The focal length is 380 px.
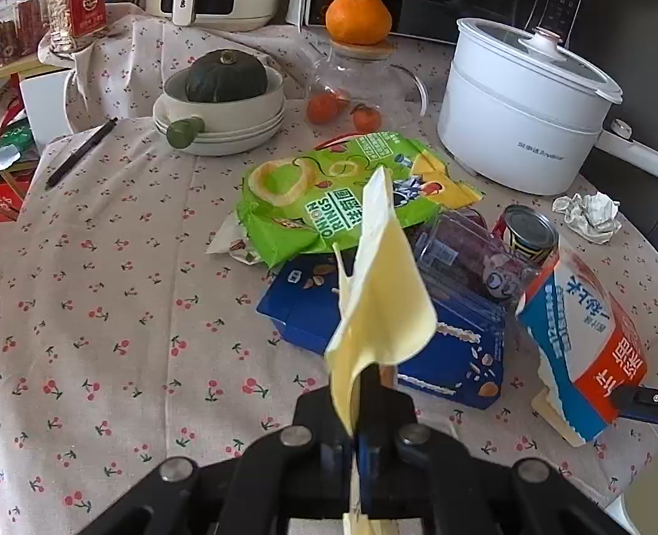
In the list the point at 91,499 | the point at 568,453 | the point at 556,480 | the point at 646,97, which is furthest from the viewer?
the point at 646,97

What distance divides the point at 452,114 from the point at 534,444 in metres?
0.388

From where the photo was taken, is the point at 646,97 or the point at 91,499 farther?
the point at 646,97

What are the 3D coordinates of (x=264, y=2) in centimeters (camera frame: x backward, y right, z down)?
(-51.6, -11.4, -43.7)

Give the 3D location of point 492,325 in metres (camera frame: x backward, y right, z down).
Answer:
(-0.272, 0.125, 0.045)

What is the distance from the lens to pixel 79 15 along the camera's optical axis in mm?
402

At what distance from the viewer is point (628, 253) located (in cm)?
39.0

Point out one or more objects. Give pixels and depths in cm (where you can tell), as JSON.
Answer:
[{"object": "blue box", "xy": [455, 360], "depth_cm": 24.9}, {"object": "crushed clear bottle", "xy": [468, 258]}, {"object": "green chip bag", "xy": [333, 196]}, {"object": "white pot", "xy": [526, 115], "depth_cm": 35.5}, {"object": "tin can", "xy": [531, 233], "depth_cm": 26.3}, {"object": "yellow snack pouch", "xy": [380, 301], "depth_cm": 9.4}]

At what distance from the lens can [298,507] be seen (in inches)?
2.68

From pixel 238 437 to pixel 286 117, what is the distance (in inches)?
16.52

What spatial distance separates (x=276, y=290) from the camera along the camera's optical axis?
27.1 centimetres

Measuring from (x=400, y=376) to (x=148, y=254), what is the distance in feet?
0.771

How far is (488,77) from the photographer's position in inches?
14.24

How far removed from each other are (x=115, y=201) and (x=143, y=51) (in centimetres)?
28.3

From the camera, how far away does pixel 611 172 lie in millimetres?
591

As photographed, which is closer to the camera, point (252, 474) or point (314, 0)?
point (252, 474)

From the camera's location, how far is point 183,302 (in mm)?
285

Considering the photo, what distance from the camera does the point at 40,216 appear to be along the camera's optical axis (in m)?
0.326
